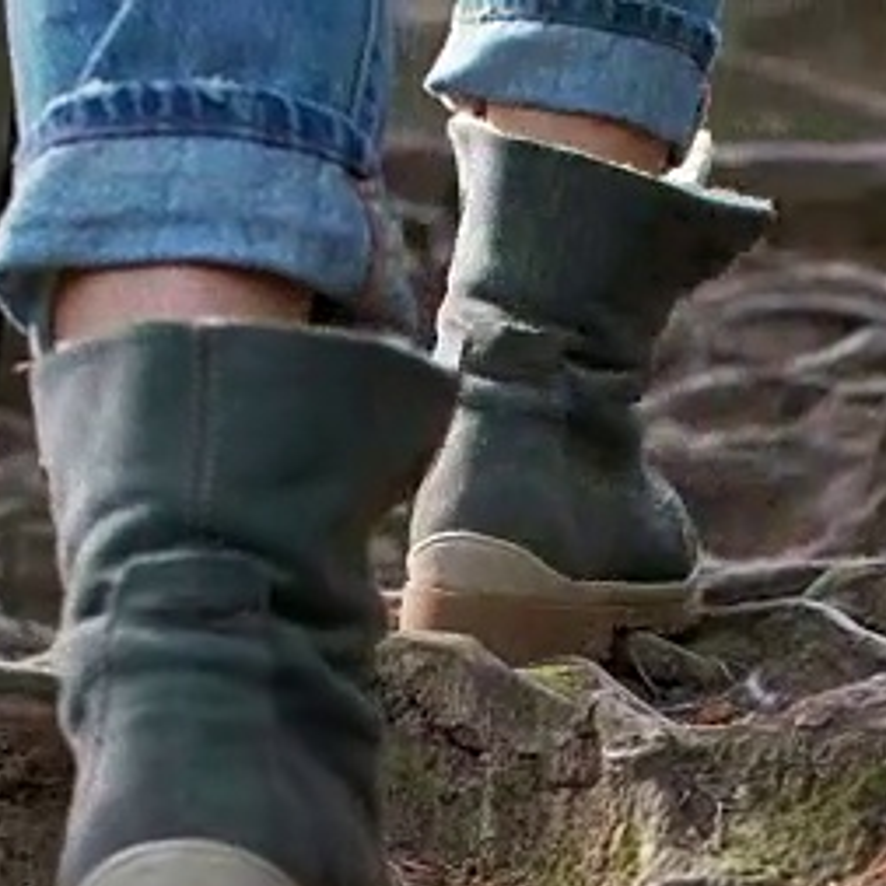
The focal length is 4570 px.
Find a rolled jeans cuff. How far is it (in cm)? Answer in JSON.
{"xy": [190, 211], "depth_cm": 128.7}
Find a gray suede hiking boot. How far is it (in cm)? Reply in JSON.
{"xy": [229, 681], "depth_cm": 126.0}
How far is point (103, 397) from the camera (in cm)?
127.3
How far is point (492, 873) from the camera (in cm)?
154.0
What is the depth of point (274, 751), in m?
1.27
